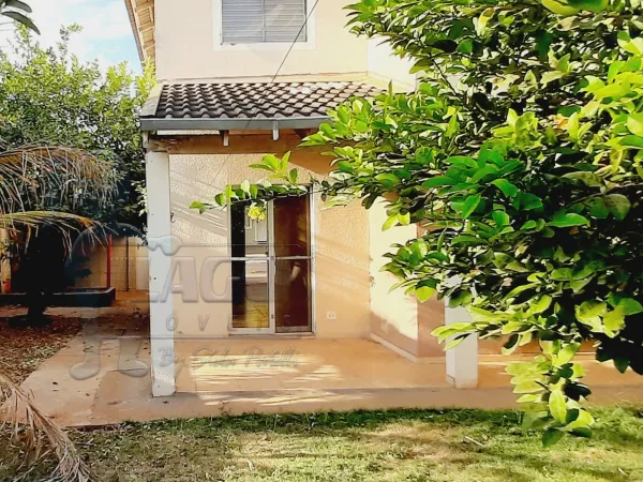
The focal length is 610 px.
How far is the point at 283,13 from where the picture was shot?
1037cm

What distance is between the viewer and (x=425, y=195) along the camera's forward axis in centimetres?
293

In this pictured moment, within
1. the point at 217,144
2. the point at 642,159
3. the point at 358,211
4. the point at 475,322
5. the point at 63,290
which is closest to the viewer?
the point at 642,159

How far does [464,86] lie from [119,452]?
4337 millimetres

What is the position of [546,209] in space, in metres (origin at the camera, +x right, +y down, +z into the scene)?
(0.62, -0.09, 2.02)

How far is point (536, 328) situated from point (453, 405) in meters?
5.56

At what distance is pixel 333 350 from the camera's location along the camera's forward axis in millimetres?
9989

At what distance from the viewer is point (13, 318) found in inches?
513

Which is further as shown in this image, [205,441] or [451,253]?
[205,441]

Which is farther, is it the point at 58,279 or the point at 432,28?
the point at 58,279

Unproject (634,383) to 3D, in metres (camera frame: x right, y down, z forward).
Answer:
(3.62, 1.78, 8.55)

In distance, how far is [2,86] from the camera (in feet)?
40.1

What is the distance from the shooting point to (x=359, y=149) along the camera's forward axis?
3143 mm

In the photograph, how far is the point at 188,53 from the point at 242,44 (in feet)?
3.03

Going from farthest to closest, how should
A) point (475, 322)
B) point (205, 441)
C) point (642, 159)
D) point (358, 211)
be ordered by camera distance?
point (358, 211), point (205, 441), point (475, 322), point (642, 159)

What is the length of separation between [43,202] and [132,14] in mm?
5484

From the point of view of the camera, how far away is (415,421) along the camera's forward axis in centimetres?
684

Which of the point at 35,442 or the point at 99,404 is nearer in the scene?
the point at 35,442

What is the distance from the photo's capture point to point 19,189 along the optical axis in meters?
6.74

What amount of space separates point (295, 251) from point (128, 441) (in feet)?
18.4

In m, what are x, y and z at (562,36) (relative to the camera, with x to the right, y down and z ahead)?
(0.86, -0.77, 2.66)

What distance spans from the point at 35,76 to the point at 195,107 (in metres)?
7.23

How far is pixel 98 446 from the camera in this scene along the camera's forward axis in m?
5.55
